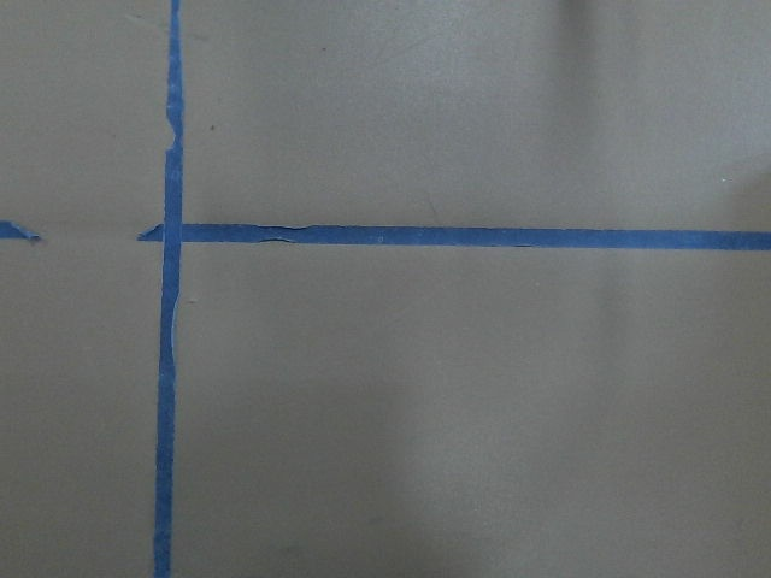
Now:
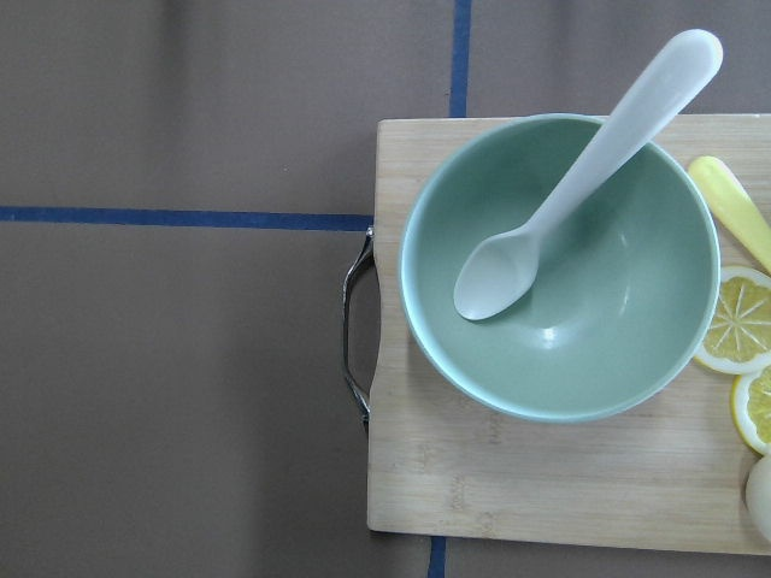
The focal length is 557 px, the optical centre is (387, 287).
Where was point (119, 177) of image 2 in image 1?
[517, 190]
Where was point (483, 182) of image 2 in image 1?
out of view
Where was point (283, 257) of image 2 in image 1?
[724, 282]
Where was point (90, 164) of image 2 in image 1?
[479, 174]
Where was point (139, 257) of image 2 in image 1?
[546, 285]
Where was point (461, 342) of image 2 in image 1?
out of view
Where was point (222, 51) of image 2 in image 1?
[639, 40]
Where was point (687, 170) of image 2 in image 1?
out of view
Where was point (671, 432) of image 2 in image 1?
out of view
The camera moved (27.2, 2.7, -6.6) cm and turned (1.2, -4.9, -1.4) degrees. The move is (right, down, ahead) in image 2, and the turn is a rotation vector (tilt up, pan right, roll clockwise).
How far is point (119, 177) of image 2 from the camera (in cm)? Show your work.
Same point in image 1: (517, 190)
Lens distortion: small
With the camera's turn undone = (517, 190) rotated by (-1.2, 4.9, 1.4) degrees = (570, 204)
Shift in x = 570 − 119 = 451 px
Pixels from centre = 570 − 387 = 183 px
Depth = (focal length × move right − pixels from centre × move ahead) / shift = (557 × 27.2 − 183 × (-6.6)) / 451 = (15150.4 − (-1207.8)) / 451 = 16358.2 / 451 = 36.3 cm
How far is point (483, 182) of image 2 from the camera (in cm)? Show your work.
Same point in image 1: out of view, so can't triangulate
Depth ≈ 27.8 cm
